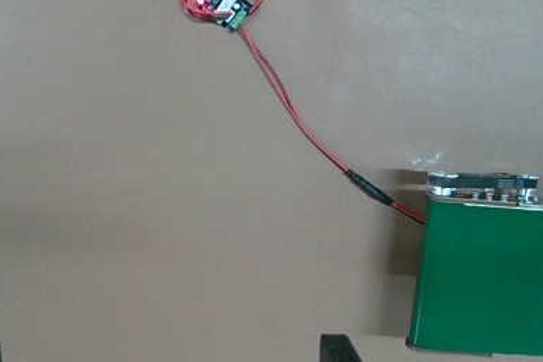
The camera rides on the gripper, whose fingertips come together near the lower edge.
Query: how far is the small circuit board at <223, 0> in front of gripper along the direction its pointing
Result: About 39.5 cm, forward only.
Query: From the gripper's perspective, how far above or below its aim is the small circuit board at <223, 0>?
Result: Shift 17.4 cm up to line up.
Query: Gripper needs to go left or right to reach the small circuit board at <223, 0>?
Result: Right for the small circuit board at <223, 0>.
